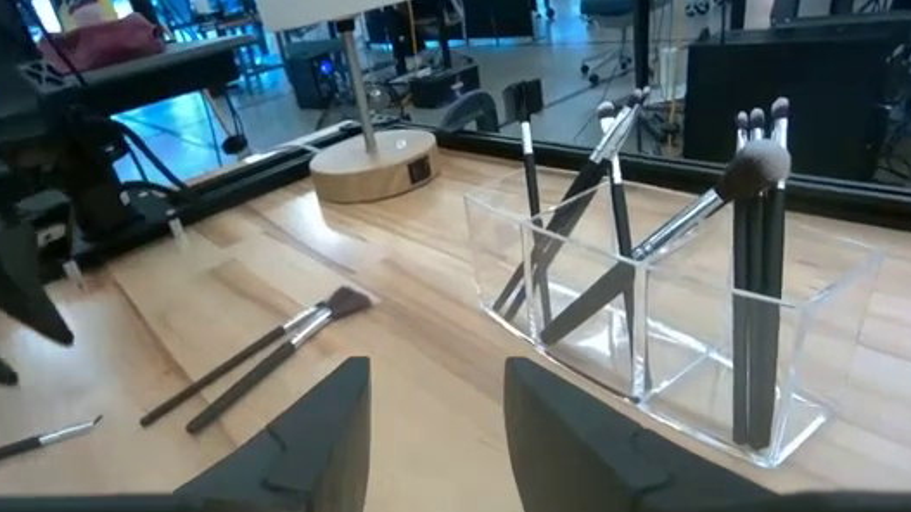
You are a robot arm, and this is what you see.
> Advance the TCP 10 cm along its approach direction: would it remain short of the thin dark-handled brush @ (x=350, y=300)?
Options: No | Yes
Yes
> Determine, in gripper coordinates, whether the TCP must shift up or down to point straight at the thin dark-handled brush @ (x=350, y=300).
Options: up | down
down
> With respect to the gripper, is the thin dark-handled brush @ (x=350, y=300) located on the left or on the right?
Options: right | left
left
